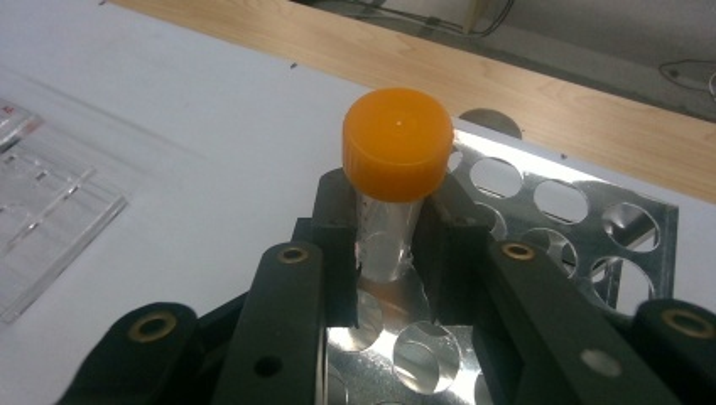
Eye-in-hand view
[request] Tell me if the orange cap seen at (x=397, y=142) is beyond 3 centimetres from the camera.
a) Yes
b) No
[reply] a) Yes
[request] Less than 300 centimetres from the camera: is that where the surface at (x=524, y=58) is?
a) Yes
b) No
[reply] a) Yes
[request] Is the surface at (x=228, y=75) in front of the metal tube rack seen at (x=591, y=211), as seen from the camera?
a) No
b) Yes
[reply] a) No
[request] nearer the camera? the surface at (x=519, y=36) or the surface at (x=568, y=253)
a) the surface at (x=568, y=253)
b) the surface at (x=519, y=36)
[reply] a) the surface at (x=568, y=253)
